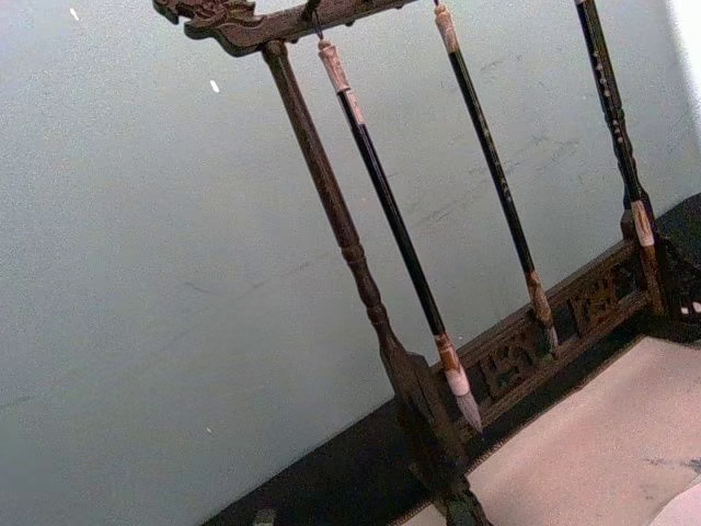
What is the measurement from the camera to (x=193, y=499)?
397 mm

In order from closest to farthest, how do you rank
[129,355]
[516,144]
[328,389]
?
[129,355]
[328,389]
[516,144]

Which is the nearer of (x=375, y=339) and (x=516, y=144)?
(x=375, y=339)

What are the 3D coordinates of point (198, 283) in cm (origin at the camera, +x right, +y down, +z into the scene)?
(-13.5, 2.4, 37.9)

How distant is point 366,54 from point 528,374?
0.317 metres

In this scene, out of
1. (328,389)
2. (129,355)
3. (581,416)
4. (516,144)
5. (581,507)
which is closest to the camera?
(581,507)

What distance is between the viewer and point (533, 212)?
50.3cm

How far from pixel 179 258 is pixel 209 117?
123 mm

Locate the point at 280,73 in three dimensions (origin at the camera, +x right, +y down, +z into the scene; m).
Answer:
(-0.037, -0.095, 0.223)

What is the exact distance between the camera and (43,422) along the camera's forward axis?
13.66 inches

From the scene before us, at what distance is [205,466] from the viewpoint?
39.9cm

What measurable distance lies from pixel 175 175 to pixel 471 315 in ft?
1.106

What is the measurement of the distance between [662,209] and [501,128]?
0.942 feet

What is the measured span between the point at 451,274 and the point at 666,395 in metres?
0.216

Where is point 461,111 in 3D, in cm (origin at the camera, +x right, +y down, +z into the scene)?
(11.5, -15.3, 45.5)

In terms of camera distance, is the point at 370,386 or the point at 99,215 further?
the point at 370,386

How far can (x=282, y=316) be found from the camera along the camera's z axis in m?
0.409

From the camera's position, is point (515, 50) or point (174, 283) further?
point (515, 50)

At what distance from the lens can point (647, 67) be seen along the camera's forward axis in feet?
1.788

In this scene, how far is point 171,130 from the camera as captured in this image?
357 millimetres

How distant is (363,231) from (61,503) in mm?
351

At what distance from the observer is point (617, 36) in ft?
1.708

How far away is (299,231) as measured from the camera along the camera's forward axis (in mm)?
406
